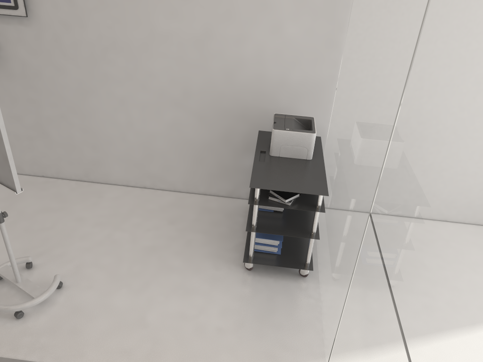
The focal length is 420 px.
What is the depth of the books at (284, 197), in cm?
314.6
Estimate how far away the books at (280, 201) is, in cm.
316.6
